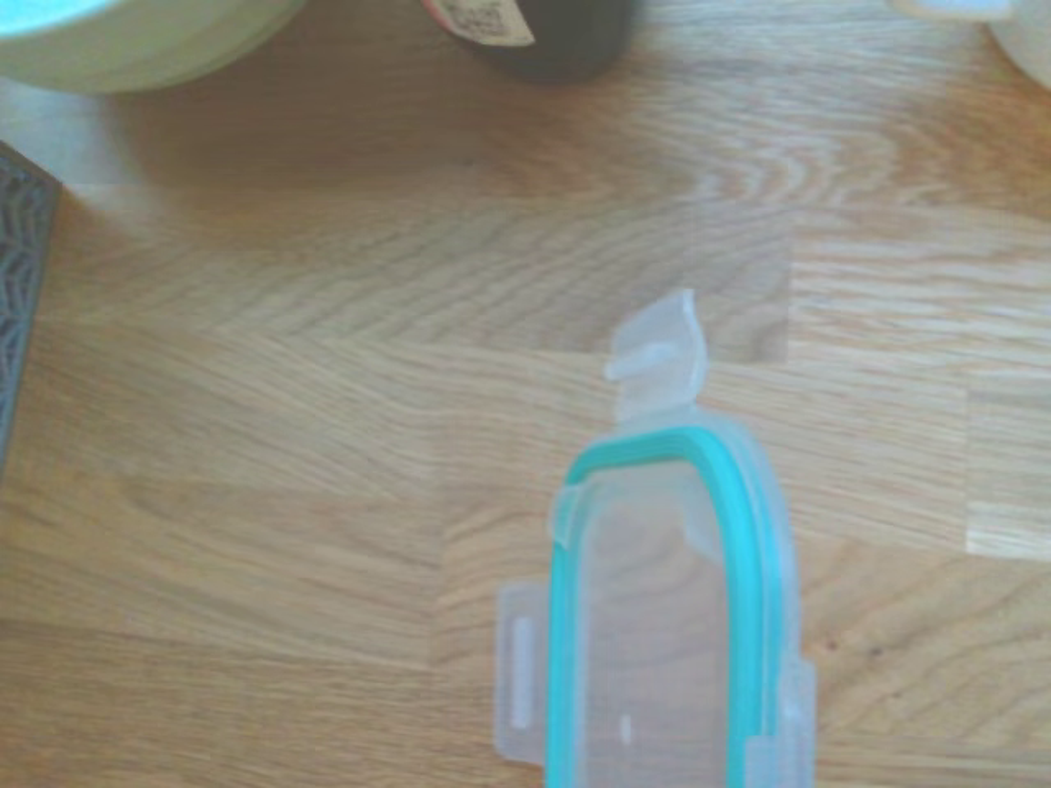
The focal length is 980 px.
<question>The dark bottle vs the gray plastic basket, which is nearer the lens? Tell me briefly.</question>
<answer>the dark bottle</answer>
